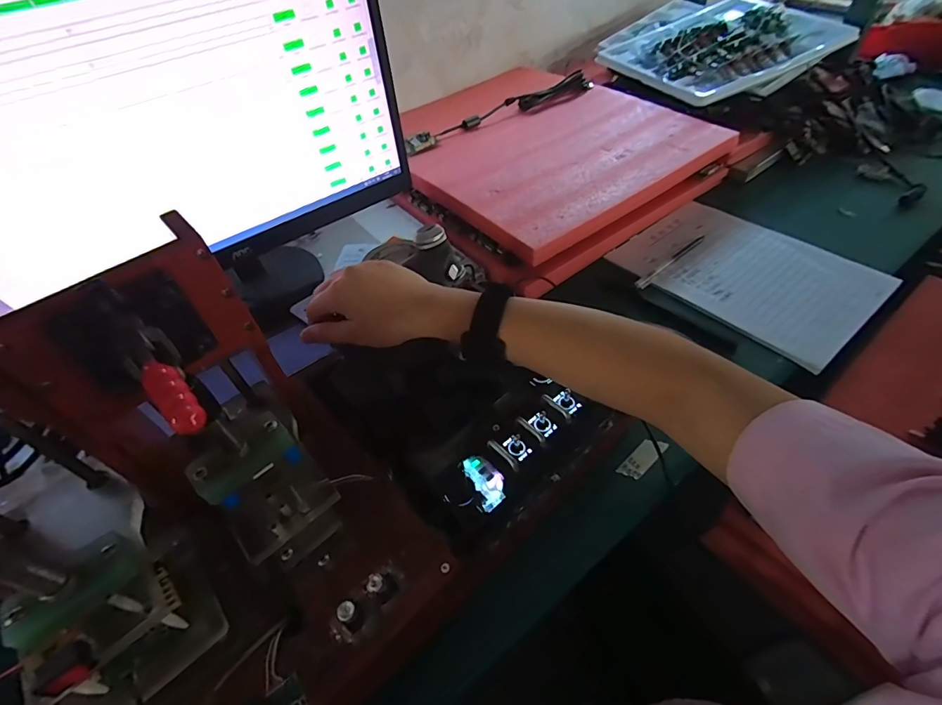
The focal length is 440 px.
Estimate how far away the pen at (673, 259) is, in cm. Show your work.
Edge pixels: (636, 288), (704, 235)
Physical size parallel to the image plane: about 11.9 cm
Apparent size = sqrt((704 - 636)^2 + (288 - 235)^2) = 86 px
Depth = focal length * physical size / apparent size = 440 * 11.9 / 86 = 60.9 cm
